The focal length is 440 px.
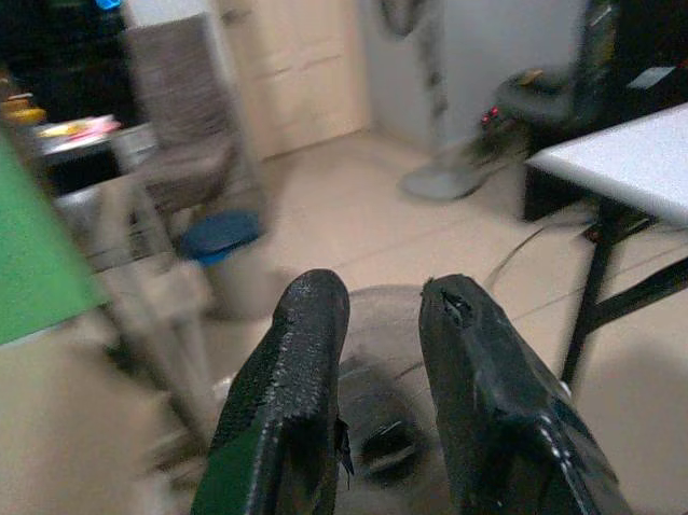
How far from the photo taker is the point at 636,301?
1.909 feet

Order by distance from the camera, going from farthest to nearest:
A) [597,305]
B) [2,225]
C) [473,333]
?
[597,305] → [2,225] → [473,333]

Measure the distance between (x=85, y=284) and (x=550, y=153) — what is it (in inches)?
18.48

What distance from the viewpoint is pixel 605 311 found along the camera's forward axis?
56.9cm

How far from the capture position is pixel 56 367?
0.327 meters

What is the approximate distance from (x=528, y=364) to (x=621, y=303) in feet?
2.025

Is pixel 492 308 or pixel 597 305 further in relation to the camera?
pixel 597 305

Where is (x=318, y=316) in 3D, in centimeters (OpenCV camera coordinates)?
(-0.4, 1.0, 7.4)

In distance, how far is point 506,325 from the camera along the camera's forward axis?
7.2 cm

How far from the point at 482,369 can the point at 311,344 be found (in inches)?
0.99

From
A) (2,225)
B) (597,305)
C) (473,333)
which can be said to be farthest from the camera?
(597,305)

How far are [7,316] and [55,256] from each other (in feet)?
0.200

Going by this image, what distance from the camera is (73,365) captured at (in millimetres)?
341

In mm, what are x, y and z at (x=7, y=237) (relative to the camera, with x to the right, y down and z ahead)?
(-241, -14, 320)

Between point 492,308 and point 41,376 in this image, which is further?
point 41,376

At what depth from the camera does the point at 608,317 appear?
57.4 centimetres

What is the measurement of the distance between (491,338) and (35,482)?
0.301m

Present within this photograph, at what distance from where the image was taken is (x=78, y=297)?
360mm

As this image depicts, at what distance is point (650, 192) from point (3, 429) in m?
0.522

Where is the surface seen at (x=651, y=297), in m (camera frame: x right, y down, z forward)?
(0.410, 0.054, 0.583)

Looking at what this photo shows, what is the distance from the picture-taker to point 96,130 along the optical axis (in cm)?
91.0

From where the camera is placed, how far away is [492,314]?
7.4 centimetres
